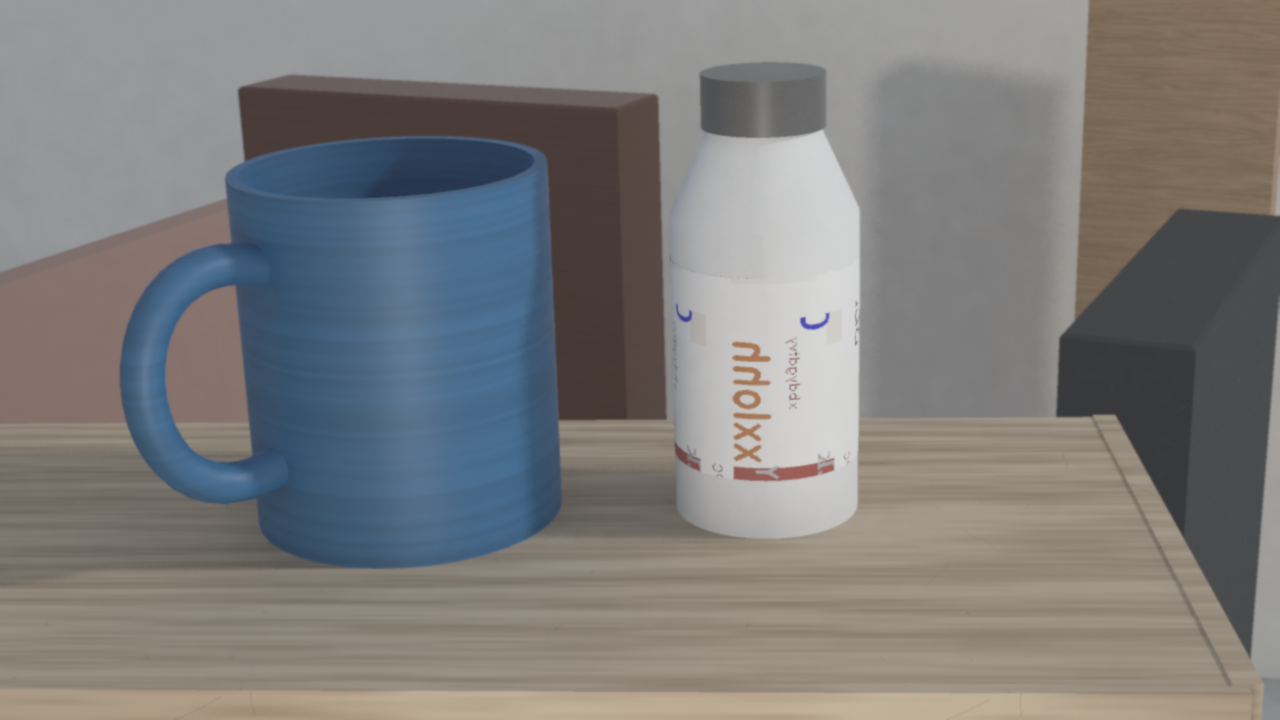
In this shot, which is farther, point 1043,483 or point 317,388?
point 1043,483

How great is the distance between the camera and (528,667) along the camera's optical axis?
384 millimetres

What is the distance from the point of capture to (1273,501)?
3.147m

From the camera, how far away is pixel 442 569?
1.422 feet

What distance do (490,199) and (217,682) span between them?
0.403ft

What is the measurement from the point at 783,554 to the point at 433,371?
0.094 m

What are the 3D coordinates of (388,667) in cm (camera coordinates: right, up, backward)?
(-5.3, -6.5, -38.6)

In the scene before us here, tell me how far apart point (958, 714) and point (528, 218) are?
15.1 cm

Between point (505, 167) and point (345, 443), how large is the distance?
3.45 inches

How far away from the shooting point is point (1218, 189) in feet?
8.625

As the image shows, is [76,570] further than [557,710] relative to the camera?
Yes

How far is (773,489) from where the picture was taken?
441 mm

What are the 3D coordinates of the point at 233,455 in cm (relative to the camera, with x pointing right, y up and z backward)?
(-11.4, -2.7, -51.2)

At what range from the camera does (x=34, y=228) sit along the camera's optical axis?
3.562m

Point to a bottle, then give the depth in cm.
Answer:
(765, 311), 42.8 cm

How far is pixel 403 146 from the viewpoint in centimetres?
47.9

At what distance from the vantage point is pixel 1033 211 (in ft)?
10.153

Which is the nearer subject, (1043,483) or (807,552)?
(807,552)
